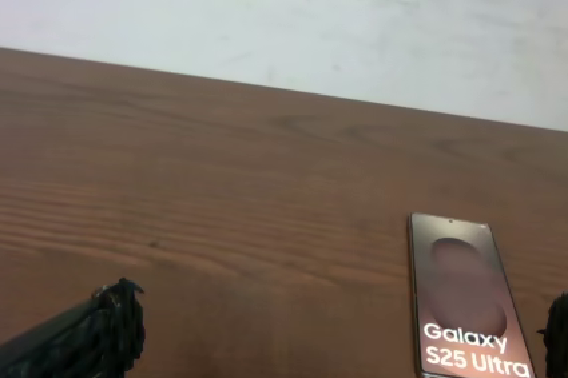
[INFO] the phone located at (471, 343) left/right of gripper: right
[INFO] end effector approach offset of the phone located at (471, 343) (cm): 14.1
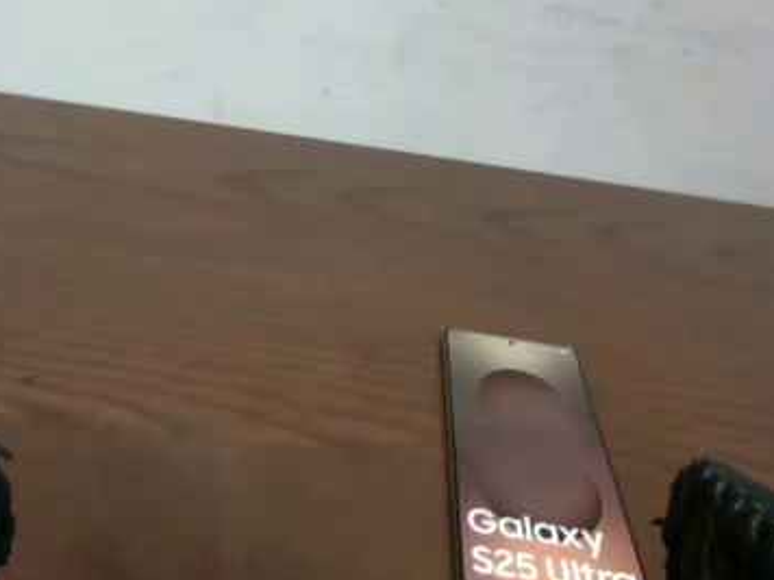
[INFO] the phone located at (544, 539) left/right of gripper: right
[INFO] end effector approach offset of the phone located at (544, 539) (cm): 14.2
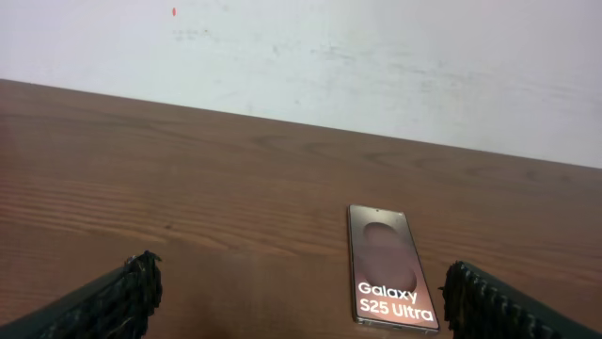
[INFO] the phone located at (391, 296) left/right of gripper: right
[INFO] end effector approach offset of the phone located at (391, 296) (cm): 13.9
